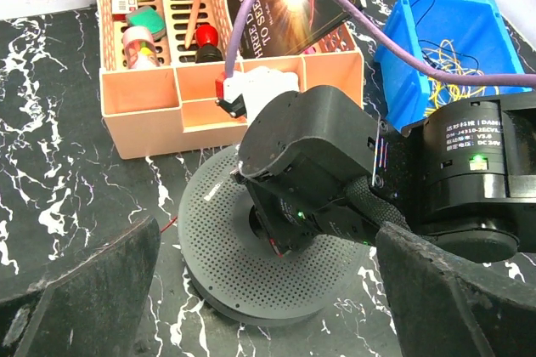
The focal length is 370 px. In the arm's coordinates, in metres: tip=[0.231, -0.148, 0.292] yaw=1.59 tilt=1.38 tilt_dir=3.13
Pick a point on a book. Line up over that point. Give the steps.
Book: pixel (294, 14)
Spot straight below the gripper: (229, 325)
Offset right in the picture ≈ 0.055 m
Offset up in the picture ≈ 0.350 m
Picture right, in the arm's axes = (cos(yaw), sin(yaw)) = (cos(1.59), sin(1.59)) = (-0.019, 1.000)
Picture up, in the arm's axes = (-sin(yaw), cos(yaw)) = (-1.000, -0.019)
Move = offset right × picture right + offset up × picture up = 0.055 × (-0.019, 1.000) + 0.350 × (-1.000, -0.019) = (-0.351, 0.048) m
Target = tip + move = (0.231, -0.148) + (-0.351, 0.048) = (-0.120, -0.100) m
Length of the move = √((-0.351)² + 0.048²) = 0.354 m
Already lined up (within 0.02 m)? 0.354 ≥ 0.02, so no
